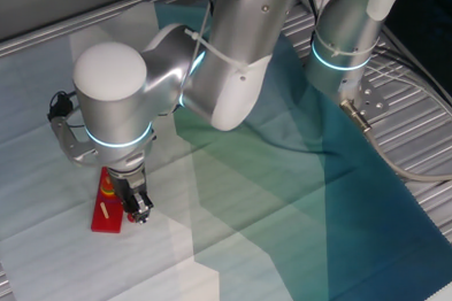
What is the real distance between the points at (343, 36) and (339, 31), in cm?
1.2
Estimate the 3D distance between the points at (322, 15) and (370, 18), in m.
0.103
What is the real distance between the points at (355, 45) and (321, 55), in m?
0.079
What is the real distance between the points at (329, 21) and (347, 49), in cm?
6.9
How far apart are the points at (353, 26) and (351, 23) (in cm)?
0.9
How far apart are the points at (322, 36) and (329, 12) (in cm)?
5.4
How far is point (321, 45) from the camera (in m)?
1.068
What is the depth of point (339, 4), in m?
0.975
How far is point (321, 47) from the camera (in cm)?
107.2
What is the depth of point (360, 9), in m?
0.951
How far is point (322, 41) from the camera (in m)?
1.059
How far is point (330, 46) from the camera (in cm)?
104.9
